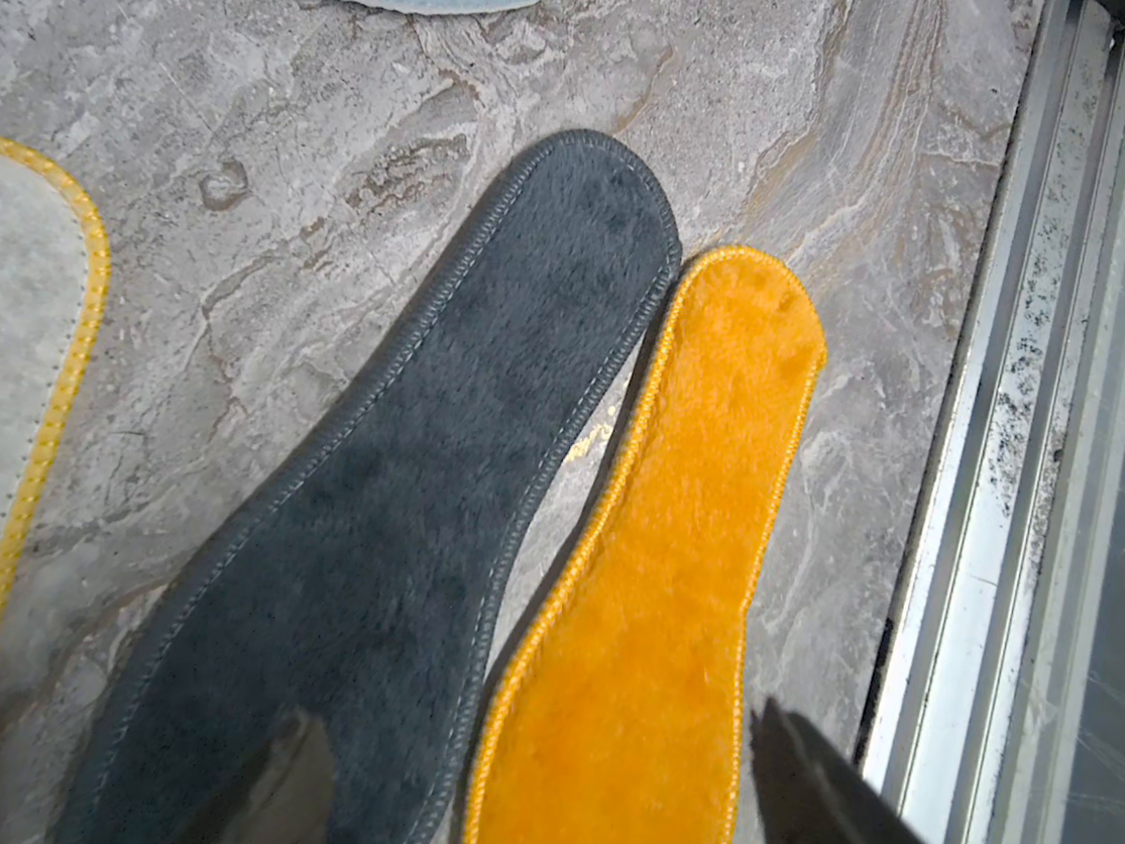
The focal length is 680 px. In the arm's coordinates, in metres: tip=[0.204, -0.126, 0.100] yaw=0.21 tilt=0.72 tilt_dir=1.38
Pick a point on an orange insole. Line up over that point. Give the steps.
Orange insole: pixel (611, 738)
Spot straight below the gripper: (441, 638)
Gap right in the image ≈ 0.048 m
Gap up in the image ≈ -0.028 m
Image right, in the arm's axes = (cos(yaw), sin(yaw)) = (cos(0.21), sin(0.21)) = (0.978, 0.208)
Image up, in the arm's axes = (-sin(yaw), cos(yaw)) = (-0.208, 0.978)
Move = gap right × image right + gap up × image up = 0.048 × (0.978, 0.208) + (-0.028) × (-0.208, 0.978) = (0.053, -0.017) m
Target = tip + move = (0.204, -0.126) + (0.053, -0.017) = (0.257, -0.143) m
Length of the move = √(0.053² + (-0.017)²) = 0.056 m
Already lined up (within 0.02 m)? 0.056 ≥ 0.02, so no
